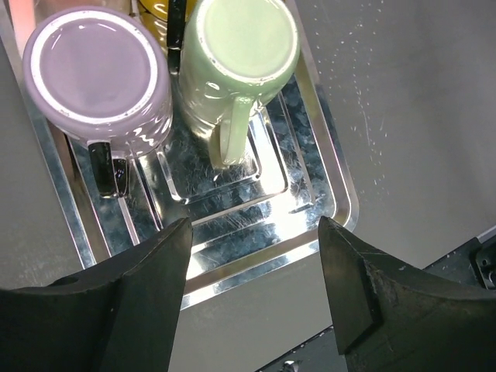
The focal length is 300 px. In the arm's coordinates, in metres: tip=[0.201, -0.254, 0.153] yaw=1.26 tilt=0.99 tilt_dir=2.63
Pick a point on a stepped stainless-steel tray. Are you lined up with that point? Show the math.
Stepped stainless-steel tray: at (256, 211)
Where the gripper would land if lowered vertically: (213, 220)
Gap right in the image ≈ 0.041 m
Gap up in the image ≈ 0.009 m
Image right, in the arm's axes = (cos(yaw), sin(yaw)) = (cos(1.26), sin(1.26)) = (0.306, 0.952)
Image up, in the arm's axes = (-sin(yaw), cos(yaw)) = (-0.952, 0.306)
Move = gap right × image right + gap up × image up = 0.041 × (0.306, 0.952) + 0.009 × (-0.952, 0.306) = (0.004, 0.042) m
Goal = tip + move = (0.201, -0.254) + (0.004, 0.042) = (0.205, -0.212) m
Length of the move = √(0.004² + 0.042²) = 0.042 m
Lined up (within 0.02 m)? 0.042 ≥ 0.02, so no
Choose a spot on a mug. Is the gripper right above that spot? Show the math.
Mug: at (95, 66)
Where the gripper would land if lowered vertically: (213, 220)
Gap right in the image ≈ -0.085 m
Gap up in the image ≈ 0.095 m
Image right, in the arm's axes = (cos(yaw), sin(yaw)) = (cos(1.26), sin(1.26)) = (0.306, 0.952)
Image up, in the arm's axes = (-sin(yaw), cos(yaw)) = (-0.952, 0.306)
Move = gap right × image right + gap up × image up = -0.085 × (0.306, 0.952) + 0.095 × (-0.952, 0.306) = (-0.116, -0.052) m
Goal = tip + move = (0.201, -0.254) + (-0.116, -0.052) = (0.085, -0.306) m
Length of the move = √((-0.116)² + (-0.052)²) = 0.127 m
Lined up (within 0.02 m)? 0.127 ≥ 0.02, so no
